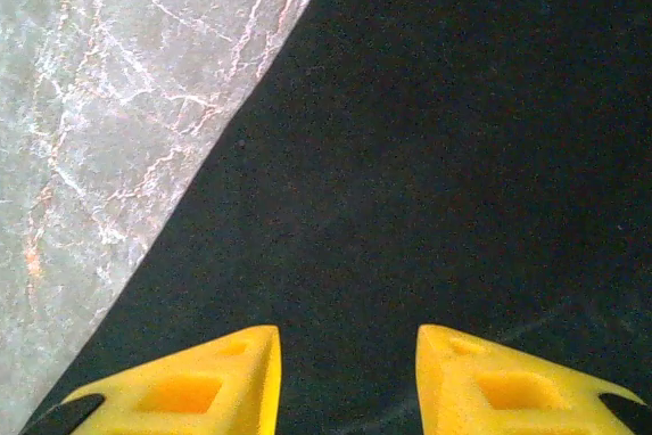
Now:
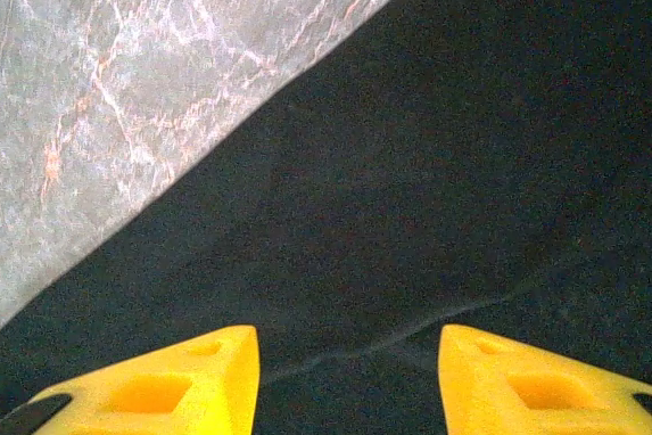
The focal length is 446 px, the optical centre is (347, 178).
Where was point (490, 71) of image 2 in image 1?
[454, 43]
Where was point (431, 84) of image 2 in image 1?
[390, 77]
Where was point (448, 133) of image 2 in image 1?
[424, 130]
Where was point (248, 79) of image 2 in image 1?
[196, 124]
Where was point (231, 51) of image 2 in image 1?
[173, 100]
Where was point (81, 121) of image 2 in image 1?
[49, 211]
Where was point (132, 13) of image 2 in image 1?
[71, 85]
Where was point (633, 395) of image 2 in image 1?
on the gripper
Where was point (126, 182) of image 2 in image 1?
[104, 266]
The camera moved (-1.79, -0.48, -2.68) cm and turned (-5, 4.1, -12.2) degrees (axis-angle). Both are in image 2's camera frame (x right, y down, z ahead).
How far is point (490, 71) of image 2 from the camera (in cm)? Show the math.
Match in image 1: (454, 43)
Lens distortion: small
With the camera's turn undone = (454, 43) rotated by (5, -4.1, 12.2) degrees = (454, 25)
Shift in y = 25 - 71 = -46 px
Pixels from centre = 25 - 178 = -153 px
Depth = (focal length * move down - pixels from centre * move ahead) / shift = (446 * (-0.48) - (-153) * (-2.68)) / (-46) = (-214.08 - 410.04) / (-46) = -624.12 / (-46) = 13.6 cm
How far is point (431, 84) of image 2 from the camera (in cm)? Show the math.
Match in image 1: (390, 77)
Lens distortion: small
With the camera's turn undone = (390, 77) rotated by (5, -4.1, 12.2) degrees = (384, 44)
Shift in x = 384 - 431 = -47 px
Pixels from centre = 384 - 347 = 37 px
Depth = (focal length * move right - pixels from centre * move ahead) / shift = (446 * (-1.79) - 37 * (-2.68)) / (-47) = (-798.34 - (-99.16)) / (-47) = -699.18 / (-47) = 14.9 cm
